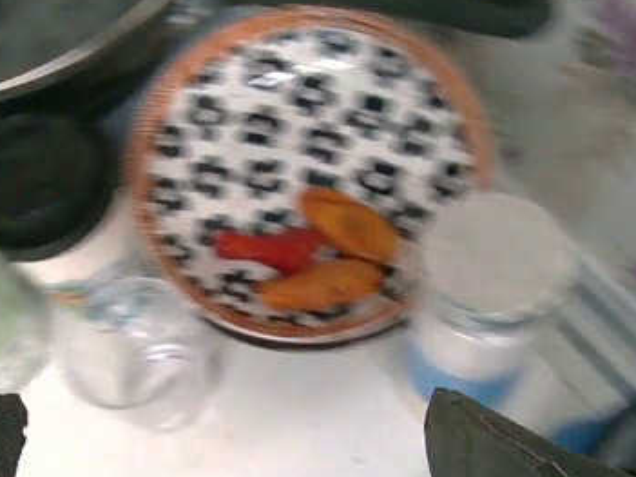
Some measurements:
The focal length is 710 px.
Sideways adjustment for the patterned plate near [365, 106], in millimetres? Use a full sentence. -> Centering the tool tip on the patterned plate near [365, 106] calls for a sideways translation of 90 millimetres right.
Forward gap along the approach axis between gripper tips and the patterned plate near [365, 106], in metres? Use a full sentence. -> The axial distance from the jaws to the patterned plate near [365, 106] is 0.297 metres.
